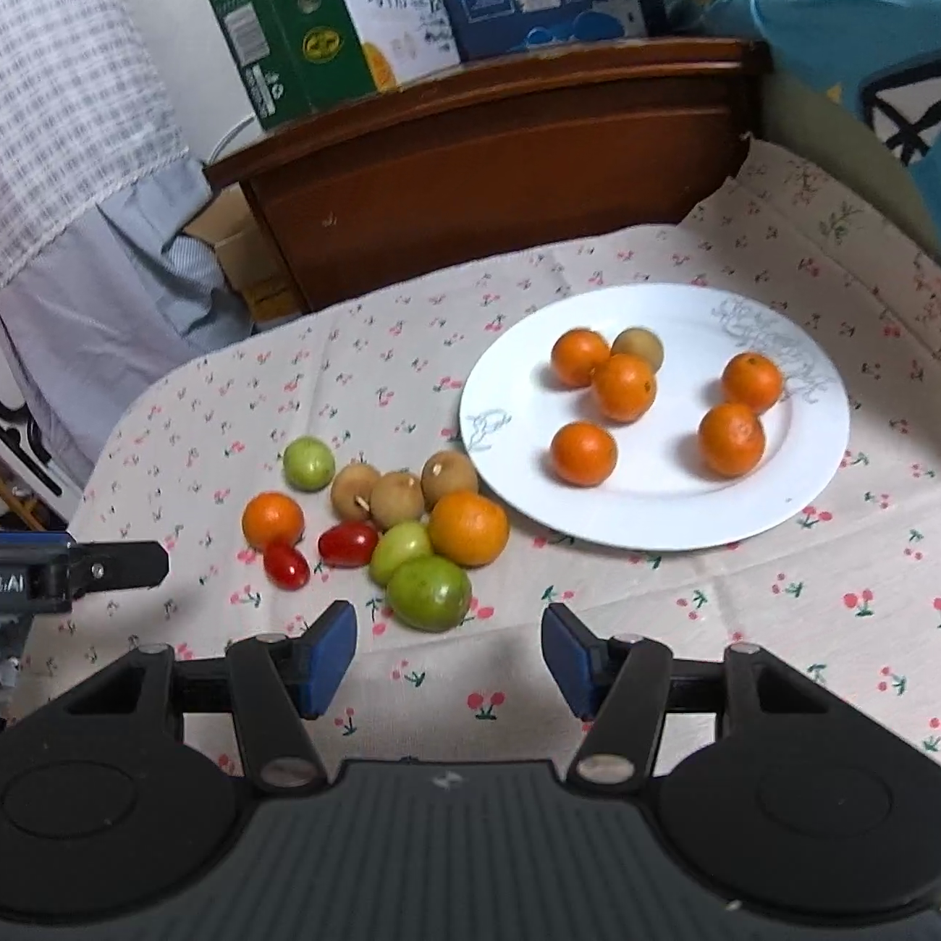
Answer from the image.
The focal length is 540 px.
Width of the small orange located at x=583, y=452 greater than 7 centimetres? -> no
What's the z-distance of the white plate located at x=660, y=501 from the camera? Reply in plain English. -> Seen from the camera, the white plate located at x=660, y=501 lies at a depth of 22.0 centimetres.
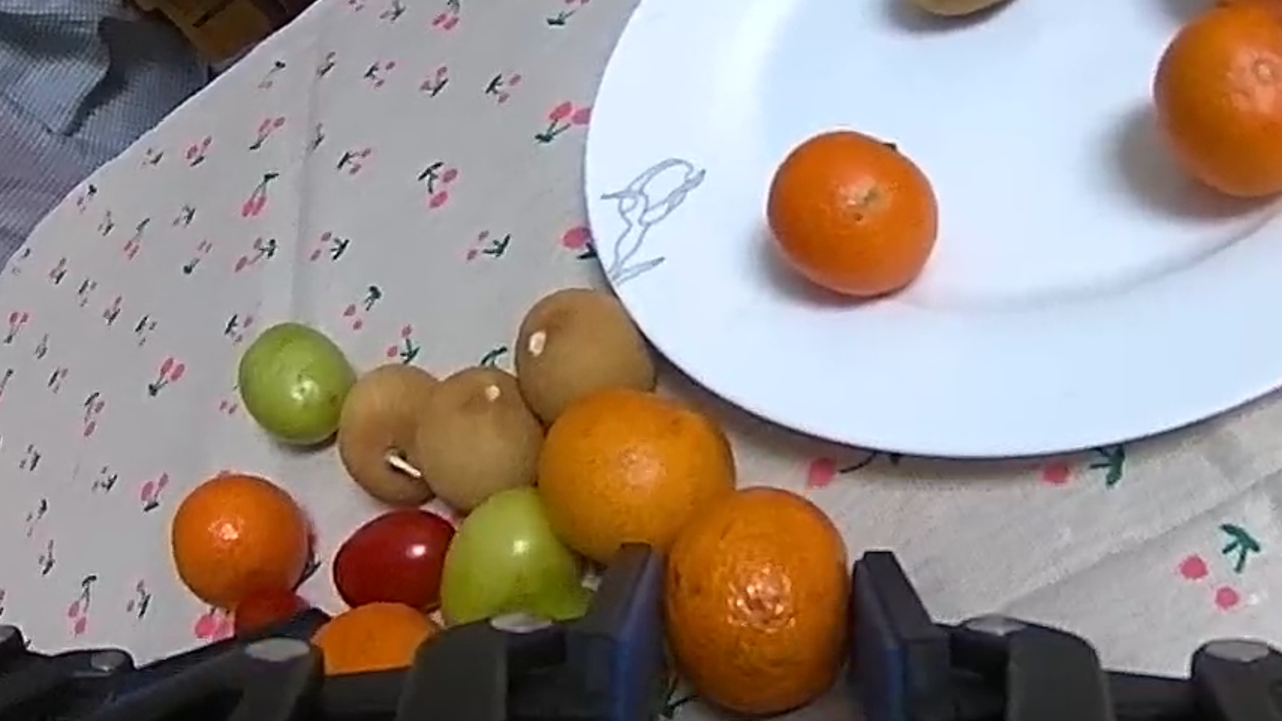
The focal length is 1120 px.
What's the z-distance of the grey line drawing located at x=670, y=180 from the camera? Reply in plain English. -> Seen from the camera, the grey line drawing located at x=670, y=180 lies at a depth of 23.8 centimetres.
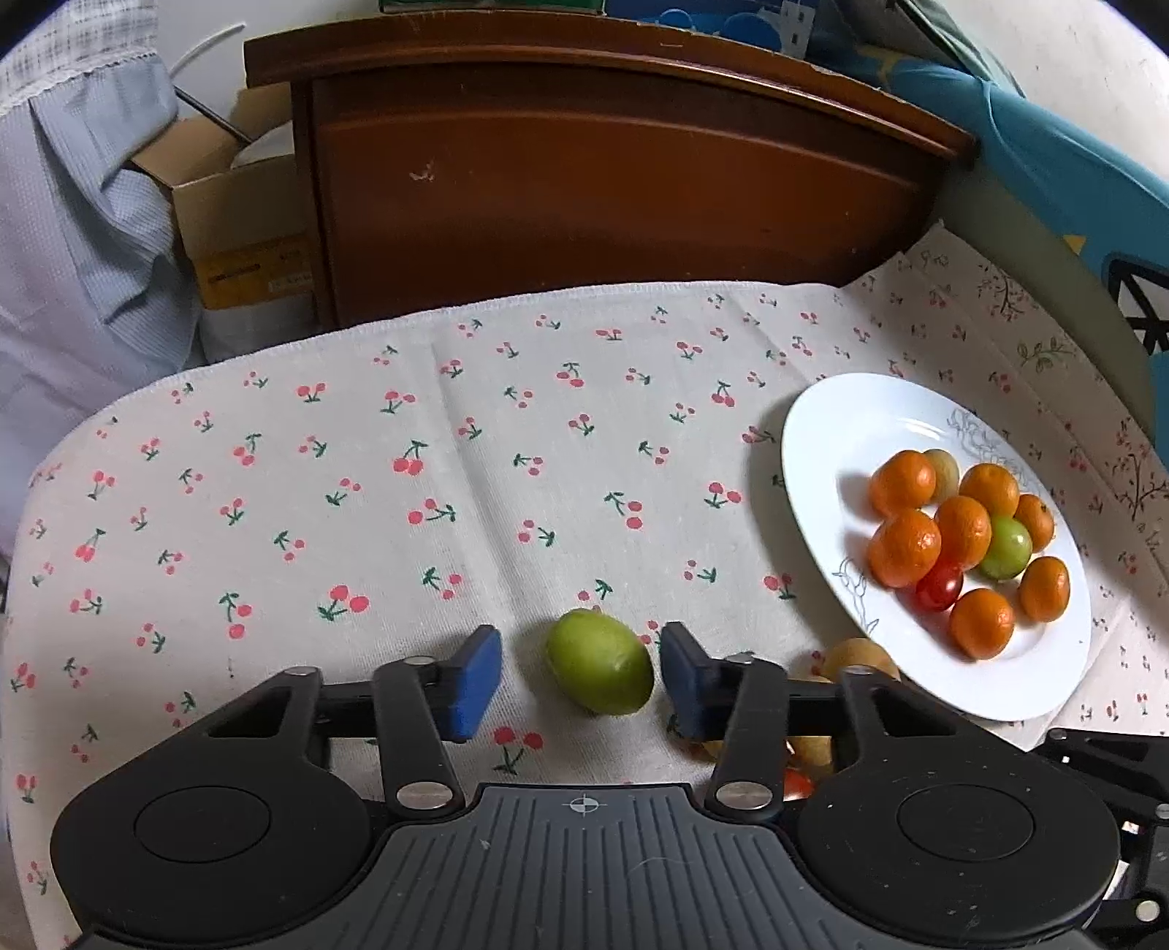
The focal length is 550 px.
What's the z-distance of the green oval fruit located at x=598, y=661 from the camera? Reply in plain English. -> Seen from the camera, the green oval fruit located at x=598, y=661 lies at a depth of 15.2 centimetres.
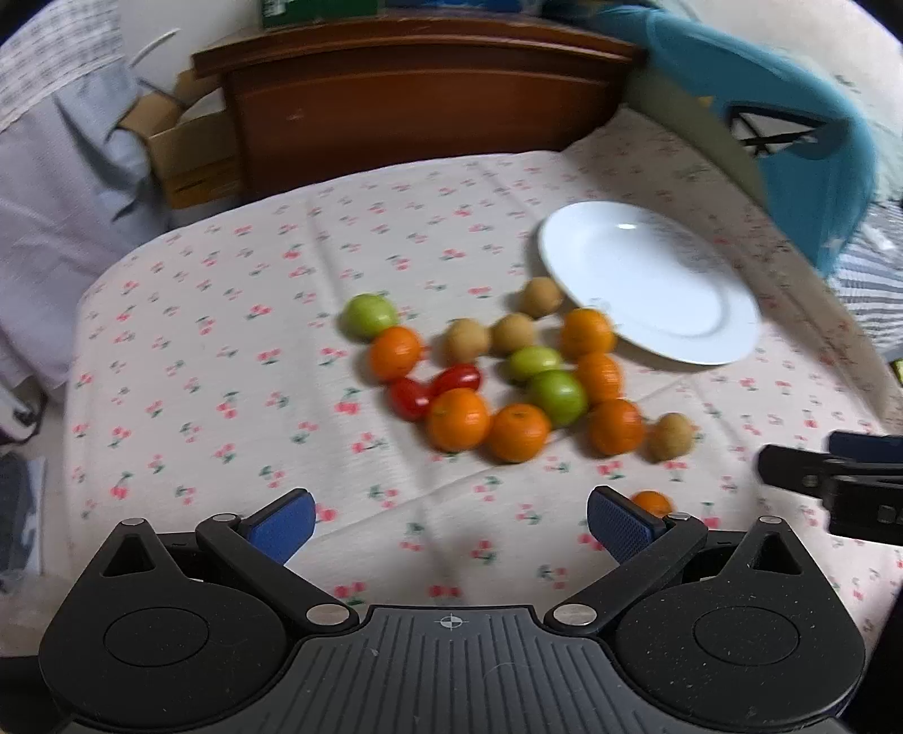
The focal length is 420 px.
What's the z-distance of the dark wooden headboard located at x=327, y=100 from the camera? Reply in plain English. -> Seen from the camera, the dark wooden headboard located at x=327, y=100 lies at a depth of 34.3 centimetres.
